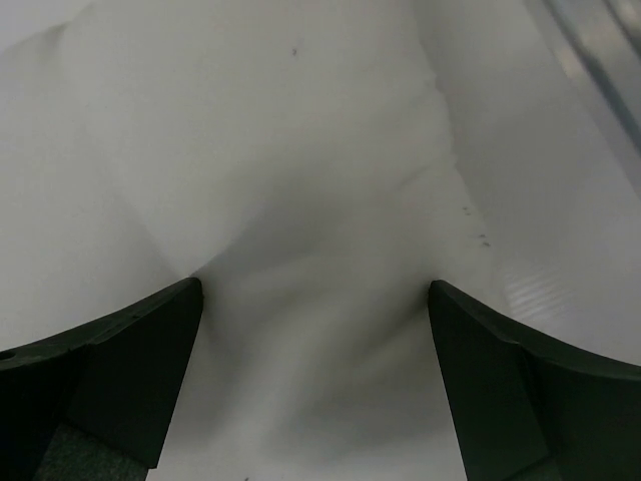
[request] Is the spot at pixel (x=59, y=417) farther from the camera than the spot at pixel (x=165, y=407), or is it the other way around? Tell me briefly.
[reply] That's the spot at pixel (x=165, y=407).
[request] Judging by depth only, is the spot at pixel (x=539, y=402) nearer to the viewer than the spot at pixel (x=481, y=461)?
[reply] yes
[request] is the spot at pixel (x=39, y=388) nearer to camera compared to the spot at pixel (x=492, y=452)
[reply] yes
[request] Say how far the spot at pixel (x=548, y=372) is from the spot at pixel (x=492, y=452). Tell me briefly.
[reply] About 3.5 cm apart.
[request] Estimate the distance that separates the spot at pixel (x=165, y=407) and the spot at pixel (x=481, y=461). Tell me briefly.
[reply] Looks like 9.0 cm.
